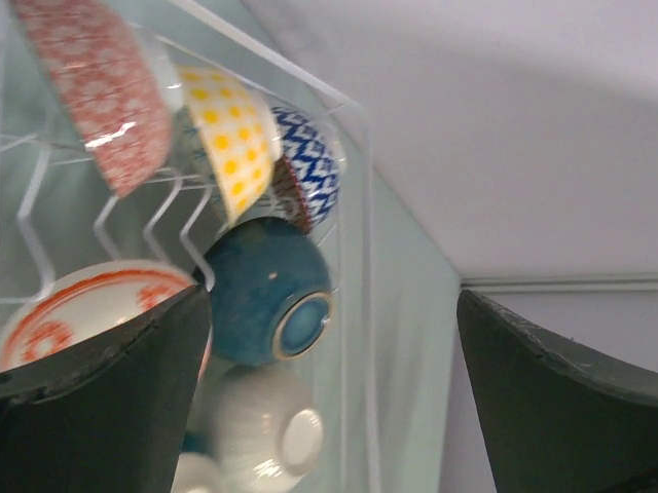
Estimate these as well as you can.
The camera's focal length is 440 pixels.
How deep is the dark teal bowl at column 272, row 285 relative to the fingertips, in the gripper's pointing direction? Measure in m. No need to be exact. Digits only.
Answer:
0.10
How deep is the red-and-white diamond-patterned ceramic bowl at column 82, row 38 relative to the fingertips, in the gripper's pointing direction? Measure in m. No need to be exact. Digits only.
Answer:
0.12
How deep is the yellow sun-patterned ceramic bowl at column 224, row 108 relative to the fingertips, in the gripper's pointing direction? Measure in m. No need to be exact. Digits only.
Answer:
0.16
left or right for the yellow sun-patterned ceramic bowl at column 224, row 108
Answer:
left
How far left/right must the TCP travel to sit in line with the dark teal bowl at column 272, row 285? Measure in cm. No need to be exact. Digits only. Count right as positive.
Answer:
-4
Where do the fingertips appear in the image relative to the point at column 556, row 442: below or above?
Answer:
above
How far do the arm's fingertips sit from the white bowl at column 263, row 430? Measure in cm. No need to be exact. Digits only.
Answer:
23
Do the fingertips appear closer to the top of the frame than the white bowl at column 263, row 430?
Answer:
yes
